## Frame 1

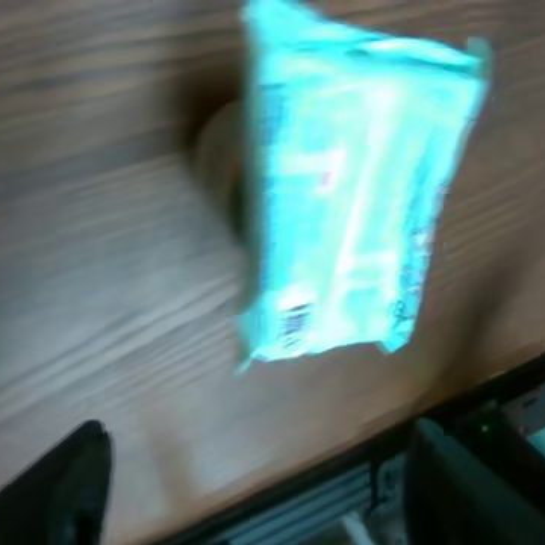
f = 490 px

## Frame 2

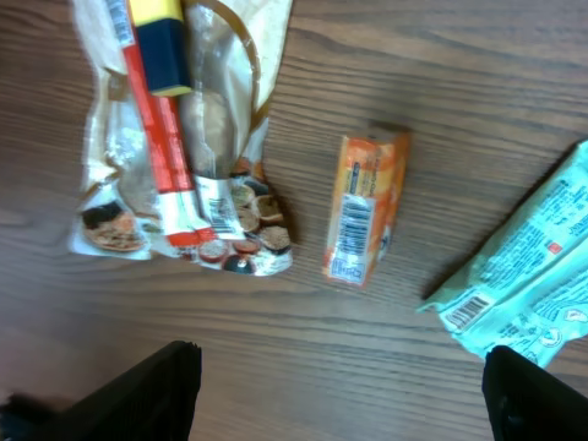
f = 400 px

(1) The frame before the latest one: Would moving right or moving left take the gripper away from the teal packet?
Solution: left
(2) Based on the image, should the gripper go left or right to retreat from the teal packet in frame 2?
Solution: left
